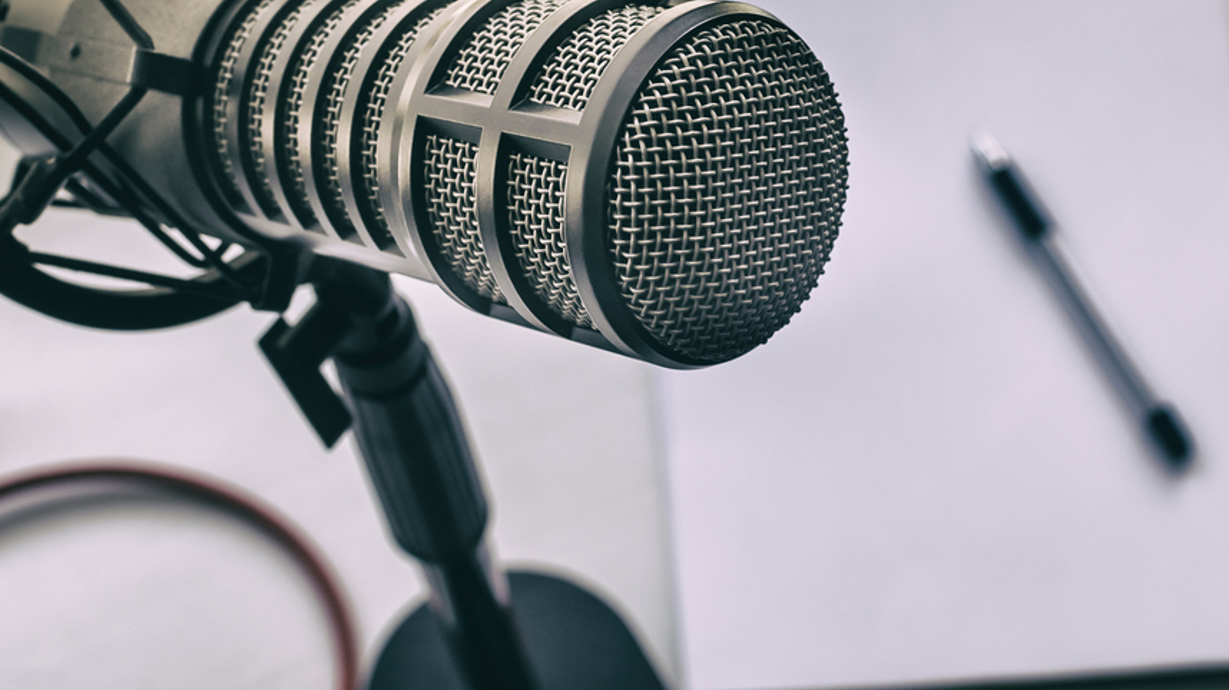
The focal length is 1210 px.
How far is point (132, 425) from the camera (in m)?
0.403
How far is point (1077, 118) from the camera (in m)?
0.430
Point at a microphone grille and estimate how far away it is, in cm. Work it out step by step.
Pixel: (728, 188)
Edge pixels: (693, 360), (759, 22)
Size in pixels = sqrt((759 - 693)**2 + (360 - 22)**2) = 344 px
Physical size ~ 4.9 cm
Distance from the camera = focal length * physical size / size in pixels = 1210 * 4.9 / 344 = 17.2 cm
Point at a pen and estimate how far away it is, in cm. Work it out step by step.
Pixel: (1079, 302)
Edge pixels: (976, 136), (1185, 465)
Size in pixels = sqrt((1185 - 976)**2 + (465 - 136)**2) = 390 px
Physical size ~ 13.0 cm
Distance from the camera = focal length * physical size / size in pixels = 1210 * 13.0 / 390 = 40.3 cm
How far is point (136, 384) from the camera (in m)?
0.409
